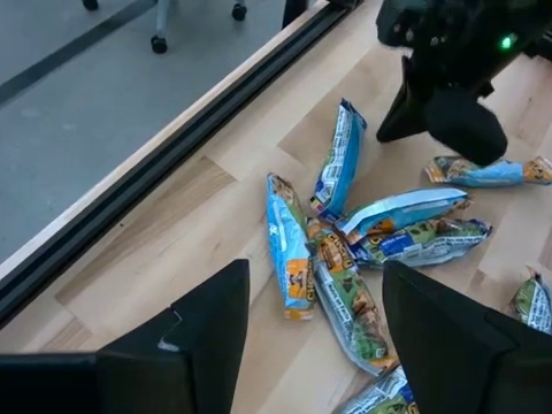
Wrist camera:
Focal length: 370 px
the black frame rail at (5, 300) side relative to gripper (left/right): left
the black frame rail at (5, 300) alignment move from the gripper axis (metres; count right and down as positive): -0.213, 0.098
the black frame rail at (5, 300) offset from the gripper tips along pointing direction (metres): 0.133
